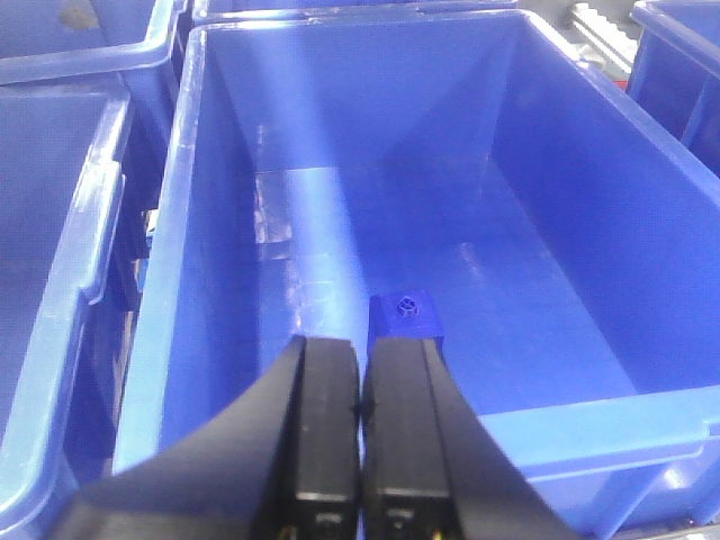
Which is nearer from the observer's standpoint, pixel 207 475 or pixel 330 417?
pixel 207 475

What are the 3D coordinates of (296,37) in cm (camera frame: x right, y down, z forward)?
(-5.1, -21.1, 56.3)

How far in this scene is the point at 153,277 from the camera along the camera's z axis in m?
0.288

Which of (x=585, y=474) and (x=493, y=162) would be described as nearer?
(x=585, y=474)

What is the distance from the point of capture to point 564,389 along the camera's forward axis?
0.432 m

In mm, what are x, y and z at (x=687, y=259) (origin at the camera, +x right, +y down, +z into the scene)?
(224, 9, 368)

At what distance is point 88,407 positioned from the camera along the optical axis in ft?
0.964

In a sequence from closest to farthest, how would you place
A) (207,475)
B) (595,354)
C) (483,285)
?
(207,475) < (595,354) < (483,285)

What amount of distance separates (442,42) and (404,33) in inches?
1.69

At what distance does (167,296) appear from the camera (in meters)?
0.279

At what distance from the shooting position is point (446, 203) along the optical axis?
2.007 ft

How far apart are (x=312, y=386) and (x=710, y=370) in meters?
0.350

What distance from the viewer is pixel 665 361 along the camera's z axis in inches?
15.59

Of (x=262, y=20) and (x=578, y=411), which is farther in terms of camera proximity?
(x=262, y=20)

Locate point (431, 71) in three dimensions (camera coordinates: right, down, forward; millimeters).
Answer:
(91, -190, 603)

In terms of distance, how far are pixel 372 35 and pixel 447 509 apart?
1.836ft

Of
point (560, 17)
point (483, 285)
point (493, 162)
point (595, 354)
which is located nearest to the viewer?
point (595, 354)

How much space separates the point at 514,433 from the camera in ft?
0.745

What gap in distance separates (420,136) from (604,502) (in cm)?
44.6

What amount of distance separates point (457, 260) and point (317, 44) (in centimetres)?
26.2

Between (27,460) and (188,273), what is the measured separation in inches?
4.65

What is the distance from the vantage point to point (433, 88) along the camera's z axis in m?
0.616

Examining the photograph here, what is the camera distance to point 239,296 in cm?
50.5
